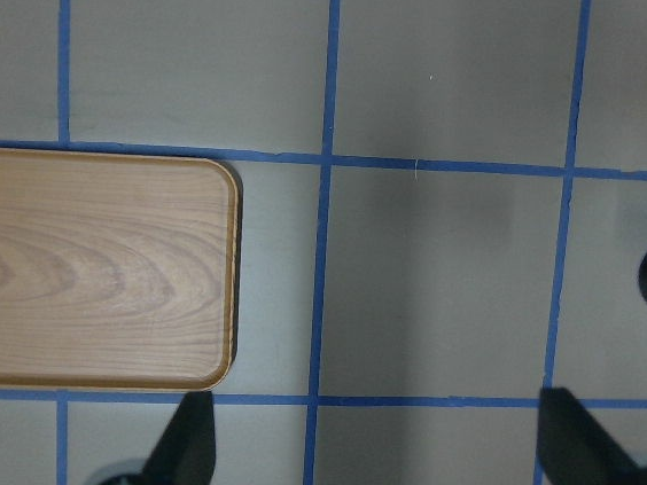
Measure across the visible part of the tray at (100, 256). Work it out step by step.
Actual size ~ 22.5 cm
Edge pixels: (94, 386), (100, 153)
Size in the image = sqrt((100 - 94)**2 + (386 - 153)**2) = 233 px
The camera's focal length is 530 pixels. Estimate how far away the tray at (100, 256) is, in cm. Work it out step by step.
Depth = focal length * actual size / size in the image = 530 * 22.5 / 233 = 51.2 cm
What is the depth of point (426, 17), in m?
0.504
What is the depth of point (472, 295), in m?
0.534
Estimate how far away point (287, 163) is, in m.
0.508
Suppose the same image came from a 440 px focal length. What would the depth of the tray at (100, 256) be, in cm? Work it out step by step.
Depth = focal length * actual size / size in the image = 440 * 22.5 / 233 = 42.5 cm
